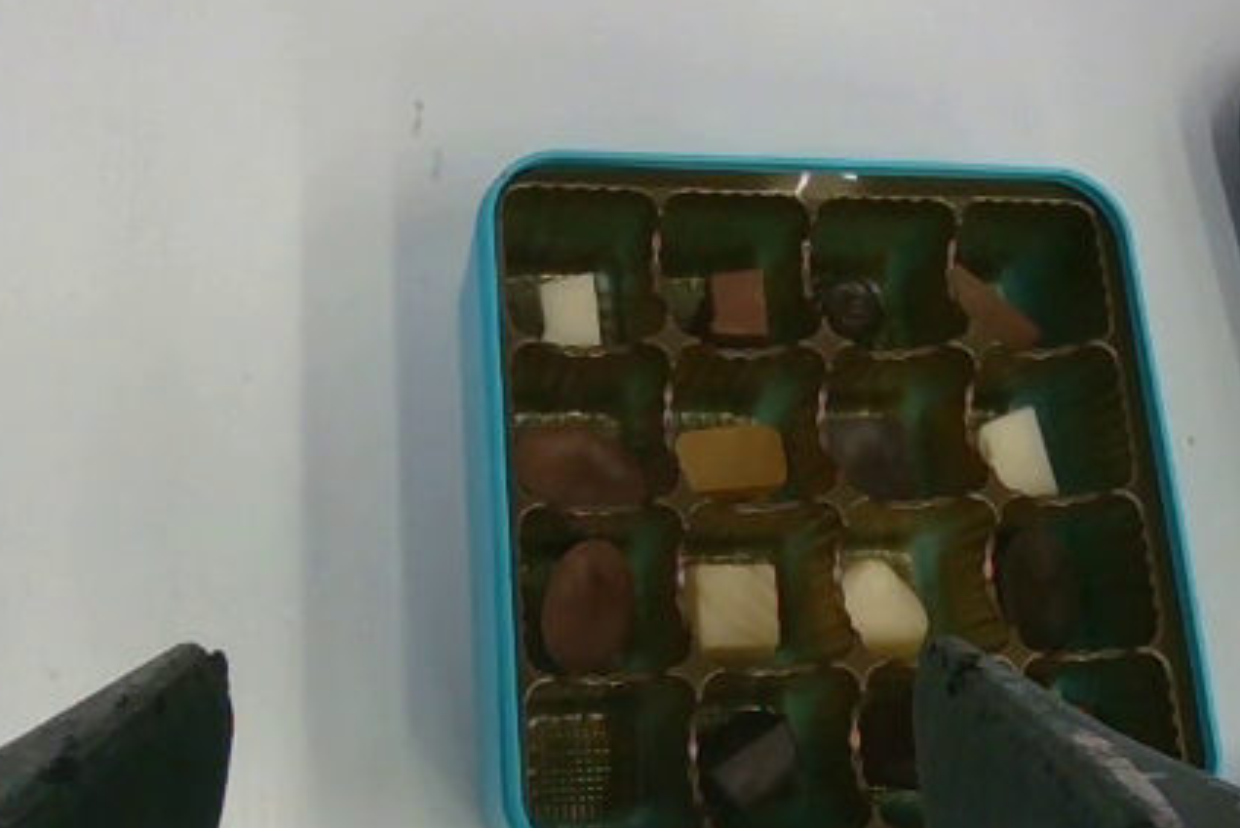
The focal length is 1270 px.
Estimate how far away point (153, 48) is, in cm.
37.5
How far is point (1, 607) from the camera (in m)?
0.331
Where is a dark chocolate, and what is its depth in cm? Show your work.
Position in the image: (586, 612)
Edge pixels: (587, 542), (587, 671)
Size in the image = 671 - 542 = 129 px
Actual size: about 3.4 cm
Distance from the camera = focal length * actual size / size in the image = 1270 * 3.4 / 129 = 33.5 cm
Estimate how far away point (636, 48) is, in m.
0.403
